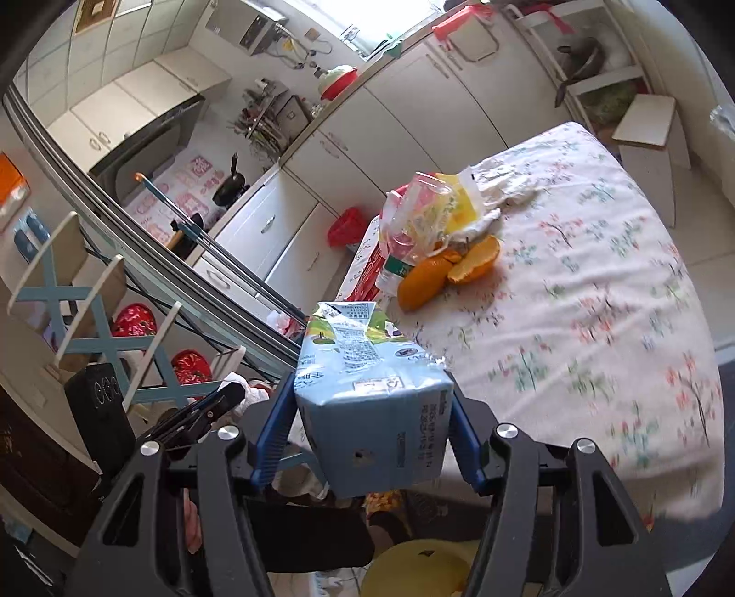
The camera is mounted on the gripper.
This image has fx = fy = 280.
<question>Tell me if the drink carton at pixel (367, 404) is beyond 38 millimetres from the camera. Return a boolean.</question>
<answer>True</answer>
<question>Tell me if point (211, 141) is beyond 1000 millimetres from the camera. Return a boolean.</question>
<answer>True</answer>
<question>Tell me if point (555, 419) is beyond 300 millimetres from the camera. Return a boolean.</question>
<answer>False</answer>
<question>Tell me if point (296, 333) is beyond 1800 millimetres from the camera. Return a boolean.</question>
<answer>False</answer>
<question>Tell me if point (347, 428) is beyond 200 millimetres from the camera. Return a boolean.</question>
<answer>False</answer>
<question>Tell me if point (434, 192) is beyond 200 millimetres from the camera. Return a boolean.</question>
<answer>True</answer>
